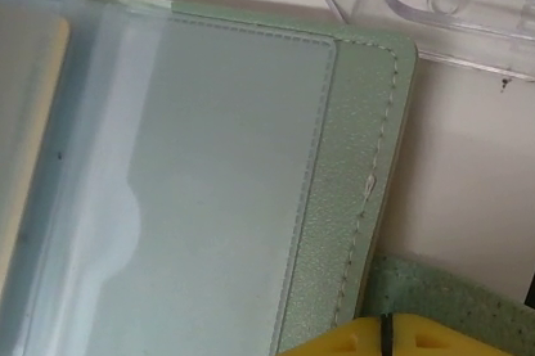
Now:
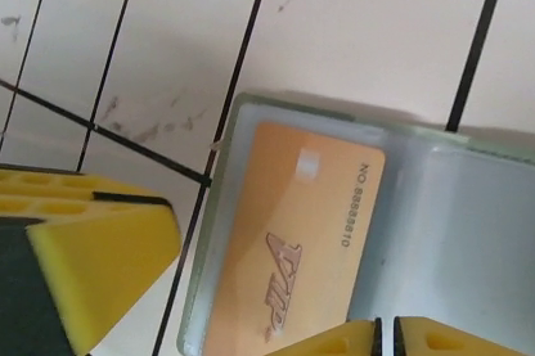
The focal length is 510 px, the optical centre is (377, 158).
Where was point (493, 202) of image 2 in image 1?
[191, 74]
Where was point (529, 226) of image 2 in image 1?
[229, 100]
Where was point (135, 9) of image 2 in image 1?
out of view
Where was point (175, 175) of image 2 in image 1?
out of view
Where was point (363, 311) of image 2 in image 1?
[40, 222]
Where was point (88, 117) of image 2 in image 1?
out of view
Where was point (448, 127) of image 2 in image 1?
out of view
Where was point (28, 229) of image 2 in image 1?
out of view
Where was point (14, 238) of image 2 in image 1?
out of view
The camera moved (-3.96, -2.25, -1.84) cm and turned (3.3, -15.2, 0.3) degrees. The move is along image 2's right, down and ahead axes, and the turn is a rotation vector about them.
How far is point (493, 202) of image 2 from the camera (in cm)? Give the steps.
Match in image 1: (191, 74)
Lens distortion: small
Without the rotation = (191, 74) rotated by (-3.3, 15.2, -0.3) degrees = (334, 109)
Shift in x = 334 − 493 = -159 px
Pixels from centre = 334 − 377 = -43 px
Depth = (focal length × move right − pixels from centre × move ahead) ÷ shift = (510 × (-3.96) − (-43) × (-1.84)) ÷ (-159) = (-2019.6 − 79.12) ÷ (-159) = -2098.72 ÷ (-159) = 13.2 cm
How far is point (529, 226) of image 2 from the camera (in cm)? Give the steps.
Match in image 1: (229, 100)
Lens distortion: small
Without the rotation = (229, 100) rotated by (-3.3, 15.2, -0.3) degrees = (368, 132)
Shift in x = 368 − 529 = -161 px
Pixels from centre = 368 − 377 = -9 px
Depth = (focal length × move right − pixels from centre × move ahead) ÷ shift = (510 × (-3.96) − (-9) × (-1.84)) ÷ (-161) = (-2019.6 − 16.56) ÷ (-161) = -2036.16 ÷ (-161) = 12.6 cm
